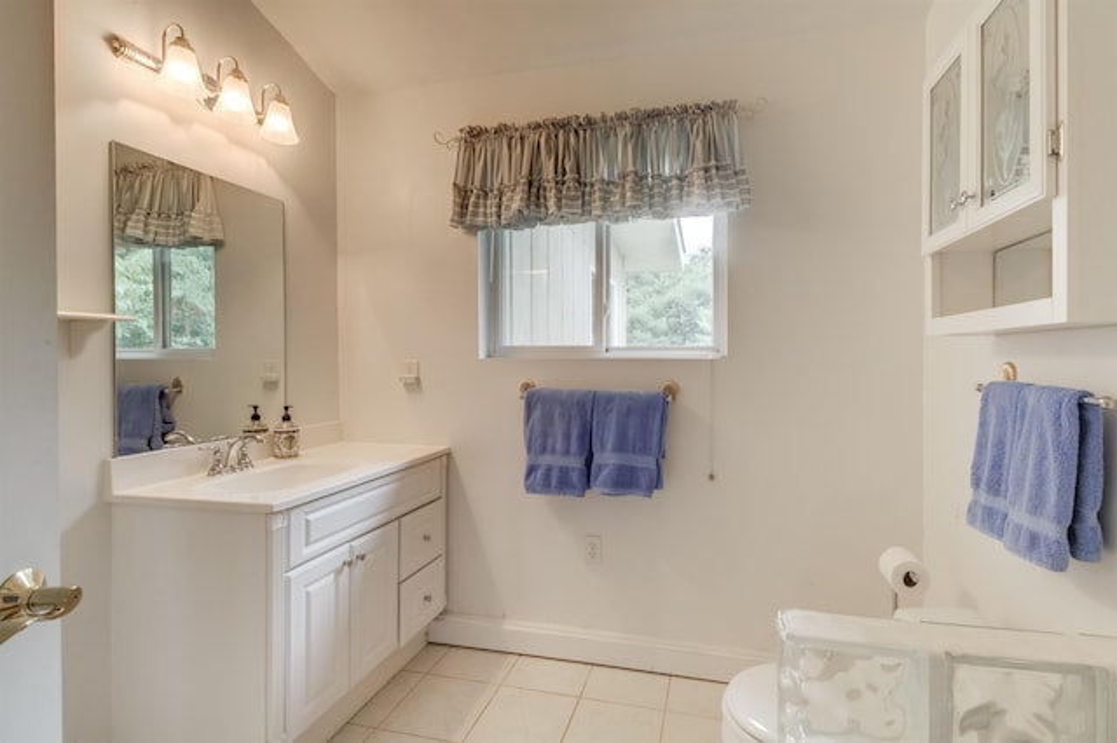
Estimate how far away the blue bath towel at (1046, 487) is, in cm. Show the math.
Edge pixels: (1045, 385), (1052, 571)
Actual size: about 39.6 cm
Size in pixels = sqrt((1052 - 1045)^2 + (571 - 385)^2) = 186 px
Focal length: about 550 px
Distance = focal length * actual size / size in pixels = 550 * 39.6 / 186 = 117.1 cm
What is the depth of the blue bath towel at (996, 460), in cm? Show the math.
Edge pixels: (1004, 381), (988, 536)
Actual size: about 39.3 cm
Size in pixels = sqrt((1004 - 988)^2 + (536 - 381)^2) = 156 px
Distance = focal length * actual size / size in pixels = 550 * 39.3 / 156 = 138.6 cm
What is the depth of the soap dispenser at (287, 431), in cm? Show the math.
Edge pixels: (285, 404), (285, 458)
Actual size: about 21.8 cm
Size in pixels = 458 - 404 = 54 px
Distance = focal length * actual size / size in pixels = 550 * 21.8 / 54 = 222.0 cm
